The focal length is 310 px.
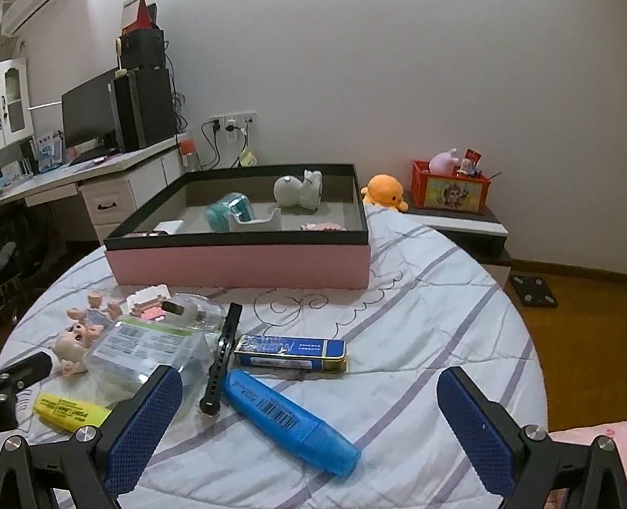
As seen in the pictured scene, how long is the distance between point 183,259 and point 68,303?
16.3 cm

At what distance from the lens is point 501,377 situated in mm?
177

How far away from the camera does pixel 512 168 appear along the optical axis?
4.113 feet

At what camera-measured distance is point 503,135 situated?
3.893 ft

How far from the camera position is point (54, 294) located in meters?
0.28

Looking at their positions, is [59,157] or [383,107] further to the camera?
[59,157]

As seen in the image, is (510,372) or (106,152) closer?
(510,372)

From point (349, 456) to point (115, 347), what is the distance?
0.17 meters

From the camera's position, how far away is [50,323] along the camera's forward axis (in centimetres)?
23.4

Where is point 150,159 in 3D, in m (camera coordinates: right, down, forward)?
(-0.685, -0.422, 1.128)

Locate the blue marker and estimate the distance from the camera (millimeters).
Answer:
(288,421), 153 millimeters

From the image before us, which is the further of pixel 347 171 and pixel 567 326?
pixel 567 326

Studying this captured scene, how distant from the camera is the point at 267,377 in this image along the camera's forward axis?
0.20m

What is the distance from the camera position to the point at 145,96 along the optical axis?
105.6 cm

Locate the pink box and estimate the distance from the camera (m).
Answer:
(239, 260), 0.273 m

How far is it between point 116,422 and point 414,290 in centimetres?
25.5

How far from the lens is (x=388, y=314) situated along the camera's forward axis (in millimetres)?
245

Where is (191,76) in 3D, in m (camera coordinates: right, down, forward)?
(-0.586, -0.893, 1.240)

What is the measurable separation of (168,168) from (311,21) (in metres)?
0.93
